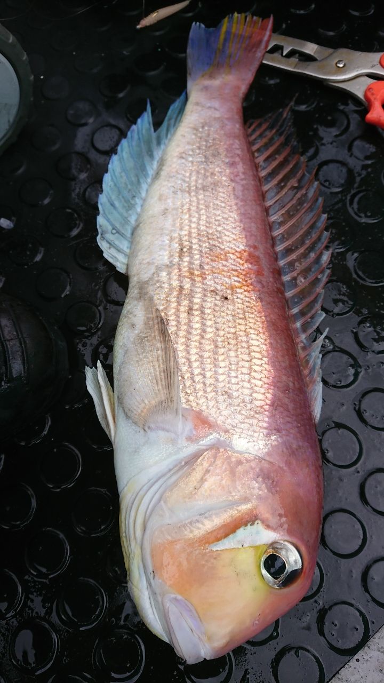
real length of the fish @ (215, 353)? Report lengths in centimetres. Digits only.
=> 35
